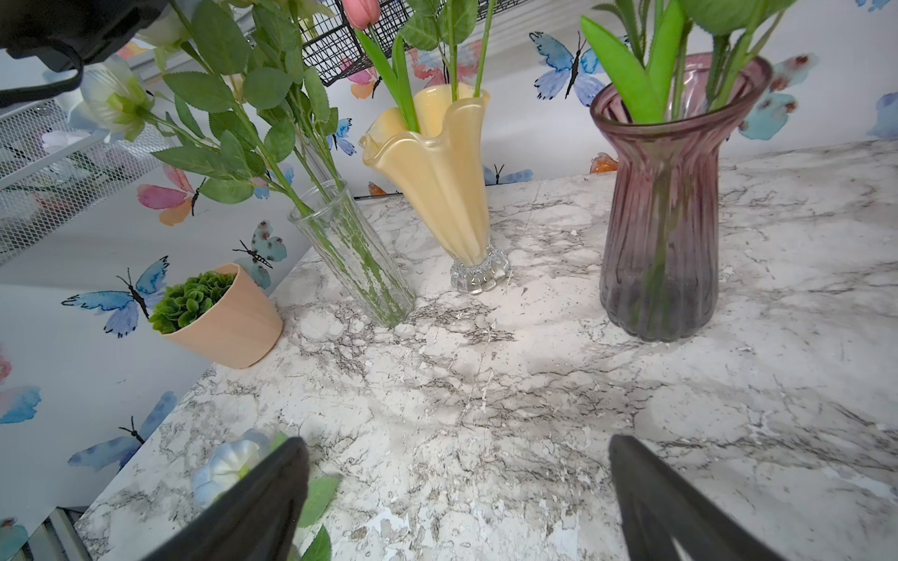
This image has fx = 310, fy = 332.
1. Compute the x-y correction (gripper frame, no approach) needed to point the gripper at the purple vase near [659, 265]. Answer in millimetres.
Move the gripper 173 mm right and 21 mm down.
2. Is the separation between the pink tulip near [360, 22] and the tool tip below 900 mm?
Yes.
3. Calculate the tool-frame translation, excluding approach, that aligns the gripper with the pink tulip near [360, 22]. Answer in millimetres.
The sideways and vertical offset from the gripper's axis to the pink tulip near [360, 22] is 101 mm left and 167 mm up.
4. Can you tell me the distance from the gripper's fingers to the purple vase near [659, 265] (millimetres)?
Roughly 250 mm.
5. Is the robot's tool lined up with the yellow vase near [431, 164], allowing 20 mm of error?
No.
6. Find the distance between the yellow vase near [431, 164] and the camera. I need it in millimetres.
304 mm or so.
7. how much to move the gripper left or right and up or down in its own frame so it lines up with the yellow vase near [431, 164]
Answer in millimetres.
The alignment correction needed for the yellow vase near [431, 164] in the gripper's frame is 21 mm left and 44 mm up.
